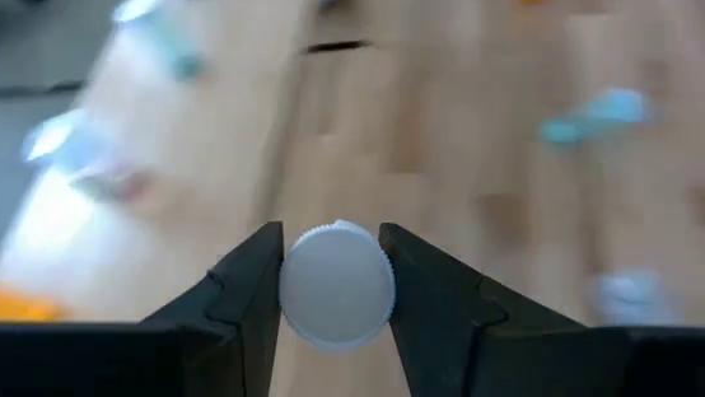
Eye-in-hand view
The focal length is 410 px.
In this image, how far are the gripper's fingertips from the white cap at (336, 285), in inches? 0.9
